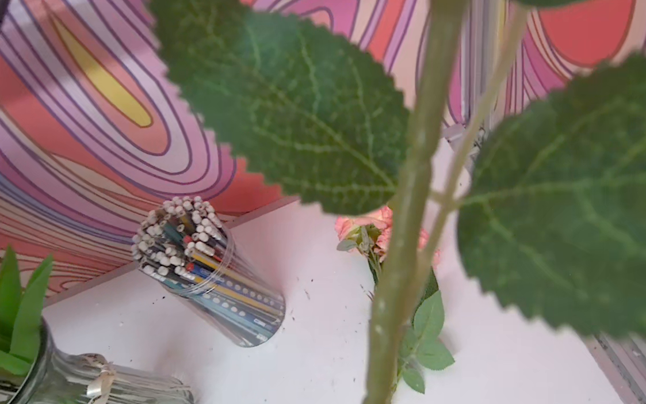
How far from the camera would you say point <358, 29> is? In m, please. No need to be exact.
0.52 metres
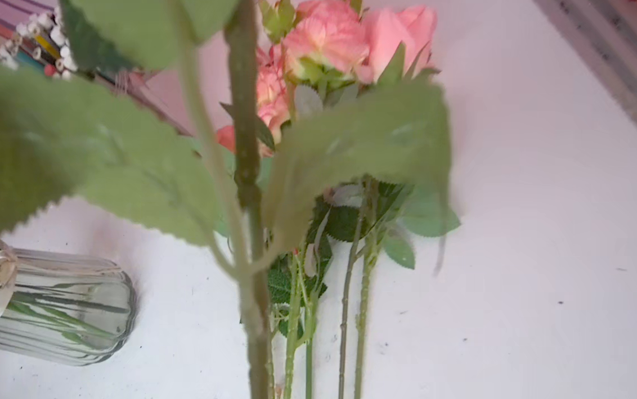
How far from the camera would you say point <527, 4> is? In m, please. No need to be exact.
0.37 metres
